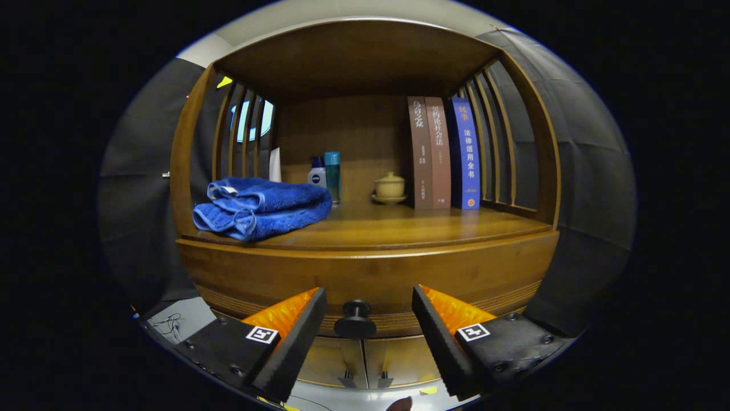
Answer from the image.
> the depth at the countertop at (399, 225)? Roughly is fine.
Looks like 24 cm.
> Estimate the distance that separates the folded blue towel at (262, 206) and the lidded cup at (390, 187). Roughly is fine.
Somewhere around 28 cm.
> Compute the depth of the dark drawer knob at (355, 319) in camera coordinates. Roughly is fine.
It's roughly 13 cm from the lens.
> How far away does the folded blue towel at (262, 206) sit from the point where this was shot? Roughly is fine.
Around 19 cm.
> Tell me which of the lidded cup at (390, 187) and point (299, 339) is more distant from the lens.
The lidded cup at (390, 187) lies farther out.
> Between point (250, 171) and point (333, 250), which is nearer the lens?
The nearer one is point (333, 250).
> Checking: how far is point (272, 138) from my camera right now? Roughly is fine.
I'd say 45 cm.
